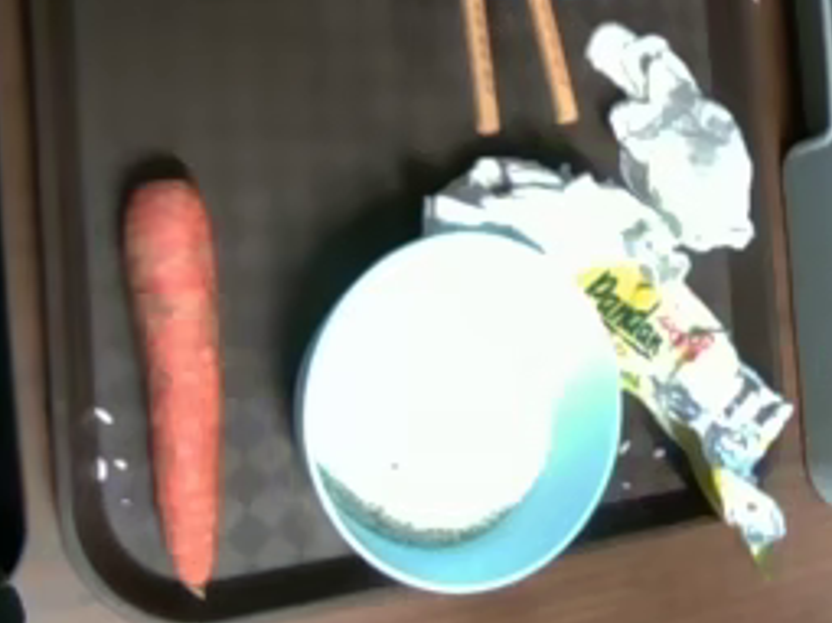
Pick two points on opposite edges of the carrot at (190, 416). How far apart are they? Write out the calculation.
Physical size ≈ 12.8 cm
Endpoints: (161, 184), (211, 579)
Size in pixels = sqrt((211 - 161)^2 + (579 - 184)^2) = 398 px
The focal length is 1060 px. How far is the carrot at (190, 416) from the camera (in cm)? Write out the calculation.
Depth = focal length * physical size / size in pixels = 1060 * 12.8 / 398 = 34.1 cm
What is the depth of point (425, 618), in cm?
39.3
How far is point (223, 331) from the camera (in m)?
0.361
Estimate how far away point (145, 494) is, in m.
0.344
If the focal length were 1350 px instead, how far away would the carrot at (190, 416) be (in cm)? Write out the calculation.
Depth = focal length * physical size / size in pixels = 1350 * 12.8 / 398 = 43.4 cm
